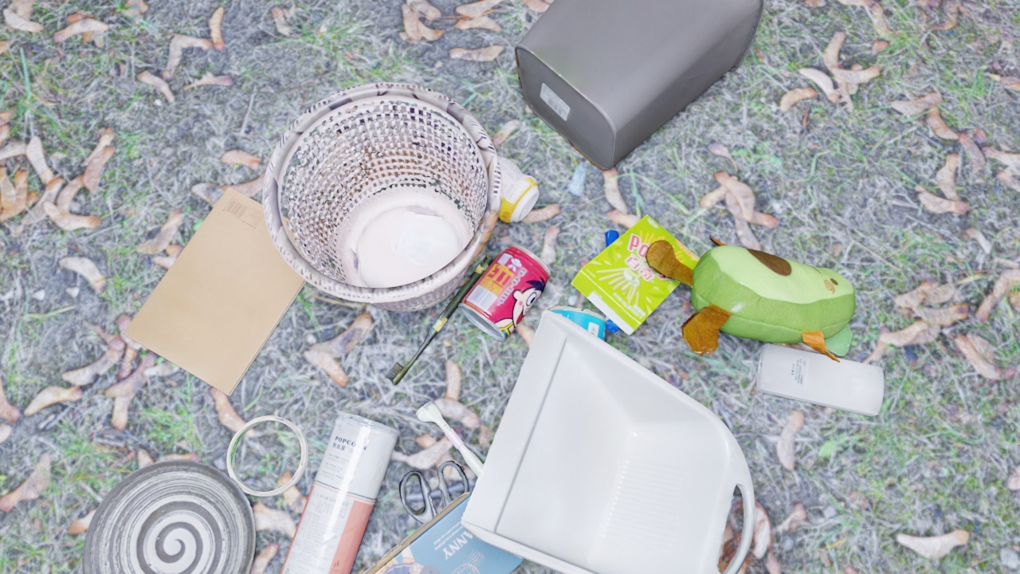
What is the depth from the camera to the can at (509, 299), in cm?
82.0
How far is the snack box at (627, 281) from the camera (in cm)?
81.0
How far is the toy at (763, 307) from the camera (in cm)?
78.3
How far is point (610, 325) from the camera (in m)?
0.811
